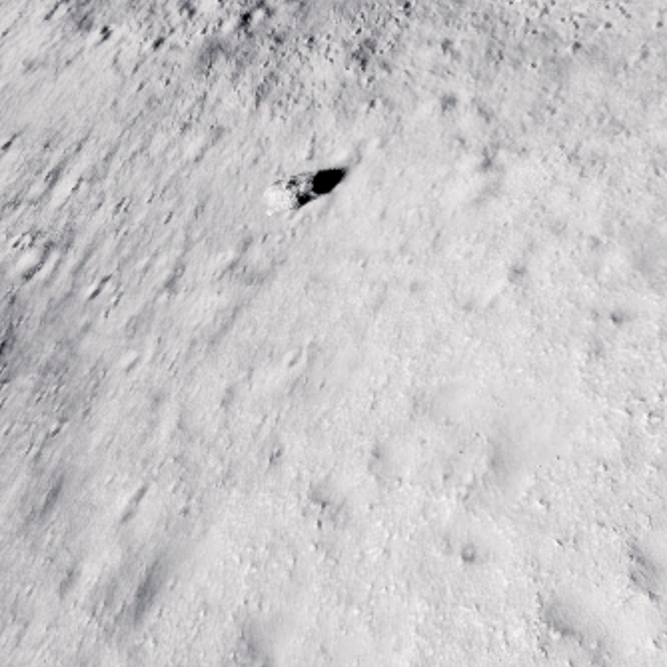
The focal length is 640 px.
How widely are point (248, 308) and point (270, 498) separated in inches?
216

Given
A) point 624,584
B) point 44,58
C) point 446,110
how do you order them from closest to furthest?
1. point 624,584
2. point 446,110
3. point 44,58

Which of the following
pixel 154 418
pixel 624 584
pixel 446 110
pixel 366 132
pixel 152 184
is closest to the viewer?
pixel 624 584

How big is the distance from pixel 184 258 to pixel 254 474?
8547 mm

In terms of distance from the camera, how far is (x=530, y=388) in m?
9.03

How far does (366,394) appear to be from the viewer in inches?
426

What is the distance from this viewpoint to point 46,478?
1395 cm

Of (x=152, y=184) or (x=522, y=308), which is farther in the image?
(x=152, y=184)

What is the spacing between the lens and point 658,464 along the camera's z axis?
7.11 m

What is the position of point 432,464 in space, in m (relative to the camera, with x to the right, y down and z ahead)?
(1.46, 1.90, 9.02)

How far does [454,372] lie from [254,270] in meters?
7.08

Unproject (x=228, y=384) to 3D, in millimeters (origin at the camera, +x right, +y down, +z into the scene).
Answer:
(-2011, 1054, 13031)

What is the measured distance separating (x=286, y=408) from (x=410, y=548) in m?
4.15

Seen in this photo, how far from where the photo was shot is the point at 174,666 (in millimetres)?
8932

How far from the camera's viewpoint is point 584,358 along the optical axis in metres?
8.86

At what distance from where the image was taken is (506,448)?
8.51 meters

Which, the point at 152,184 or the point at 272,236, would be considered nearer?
the point at 272,236

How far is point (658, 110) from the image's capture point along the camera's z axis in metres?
12.1

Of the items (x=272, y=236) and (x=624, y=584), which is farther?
(x=272, y=236)

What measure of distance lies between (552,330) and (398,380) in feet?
8.71

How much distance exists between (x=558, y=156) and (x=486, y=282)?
3.57 m

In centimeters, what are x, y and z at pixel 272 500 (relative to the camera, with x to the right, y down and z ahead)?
(-91, 267, 1020)

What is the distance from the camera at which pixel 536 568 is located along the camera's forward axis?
7.06 metres
